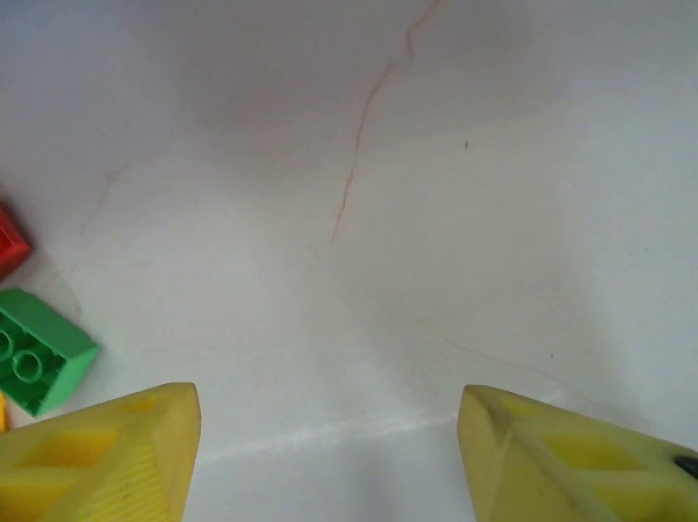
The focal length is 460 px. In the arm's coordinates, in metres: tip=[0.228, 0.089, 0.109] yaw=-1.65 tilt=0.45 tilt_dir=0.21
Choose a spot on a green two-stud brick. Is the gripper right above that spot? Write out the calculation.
Green two-stud brick: at (24, 352)
Spot straight below the gripper: (361, 316)
Offset right in the image ≈ -0.139 m
Offset up in the image ≈ -0.017 m
Image right, in the arm's axes = (cos(yaw), sin(yaw)) = (cos(-1.65), sin(-1.65)) = (-0.079, -0.997)
Image up, in the arm's axes = (-sin(yaw), cos(yaw)) = (0.997, -0.079)
Move = offset right · image right + offset up · image up = -0.139 · (-0.079, -0.997) + (-0.017) · (0.997, -0.079) = (-0.006, 0.140) m
Target = tip + move = (0.228, 0.089) + (-0.006, 0.140) = (0.222, 0.229) m
Length of the move = √((-0.006)² + 0.140²) = 0.140 m
Lined up (within 0.02 m)? 0.140 ≥ 0.02, so no
